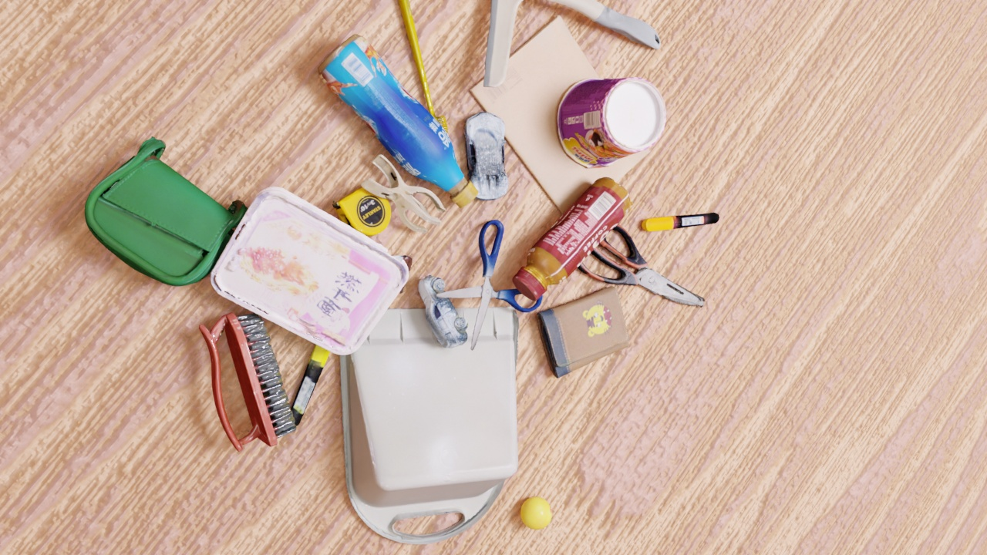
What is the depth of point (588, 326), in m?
0.894
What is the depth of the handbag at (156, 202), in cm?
71.8
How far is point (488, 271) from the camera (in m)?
0.833
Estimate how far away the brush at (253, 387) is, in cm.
75.4
